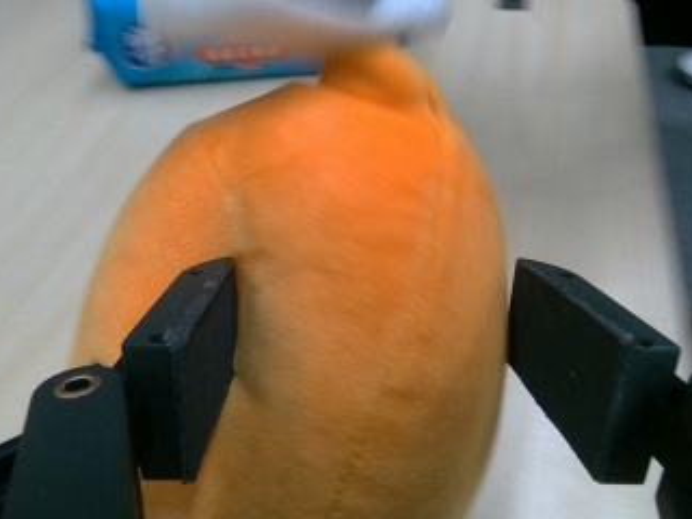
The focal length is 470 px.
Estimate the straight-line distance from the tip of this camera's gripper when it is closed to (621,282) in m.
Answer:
0.143

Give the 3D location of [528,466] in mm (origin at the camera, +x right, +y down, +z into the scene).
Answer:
(61, 70, 159)

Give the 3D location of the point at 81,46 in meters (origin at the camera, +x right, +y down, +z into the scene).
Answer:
(-0.220, -0.177, 0.382)

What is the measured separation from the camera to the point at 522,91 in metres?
0.294

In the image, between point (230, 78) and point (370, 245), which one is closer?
point (370, 245)

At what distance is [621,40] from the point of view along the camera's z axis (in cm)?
32.3

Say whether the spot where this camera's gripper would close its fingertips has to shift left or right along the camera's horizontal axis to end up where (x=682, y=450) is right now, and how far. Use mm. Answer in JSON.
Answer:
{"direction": "right", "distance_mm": 38}

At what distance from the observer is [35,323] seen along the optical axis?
21.1 cm

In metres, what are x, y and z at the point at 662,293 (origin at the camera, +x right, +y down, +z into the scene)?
(0.132, 0.014, 0.198)

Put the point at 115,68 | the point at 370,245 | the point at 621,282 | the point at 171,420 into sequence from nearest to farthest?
the point at 171,420
the point at 370,245
the point at 621,282
the point at 115,68

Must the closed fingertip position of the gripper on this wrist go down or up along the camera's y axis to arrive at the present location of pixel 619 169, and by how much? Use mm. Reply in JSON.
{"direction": "up", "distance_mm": 54}

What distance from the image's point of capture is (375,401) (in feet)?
0.263

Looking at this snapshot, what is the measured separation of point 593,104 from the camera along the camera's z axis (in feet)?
0.921

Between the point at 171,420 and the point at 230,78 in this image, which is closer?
the point at 171,420

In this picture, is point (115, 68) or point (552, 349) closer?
point (552, 349)

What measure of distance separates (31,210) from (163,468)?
0.255m

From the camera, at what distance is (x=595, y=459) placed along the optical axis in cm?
7.1

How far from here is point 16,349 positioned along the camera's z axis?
0.203m

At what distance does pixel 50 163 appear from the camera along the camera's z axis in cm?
28.6

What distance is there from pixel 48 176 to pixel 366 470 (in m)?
0.285

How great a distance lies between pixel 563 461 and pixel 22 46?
1.603 ft

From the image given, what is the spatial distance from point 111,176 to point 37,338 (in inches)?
4.28

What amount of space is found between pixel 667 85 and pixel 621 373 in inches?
63.96

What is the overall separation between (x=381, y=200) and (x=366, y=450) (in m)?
0.044

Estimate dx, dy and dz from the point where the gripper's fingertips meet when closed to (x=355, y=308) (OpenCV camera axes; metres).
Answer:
(-0.005, 0.001, -0.030)

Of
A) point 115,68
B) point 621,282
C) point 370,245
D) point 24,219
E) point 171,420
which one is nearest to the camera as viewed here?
point 171,420

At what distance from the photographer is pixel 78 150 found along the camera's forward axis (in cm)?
29.2
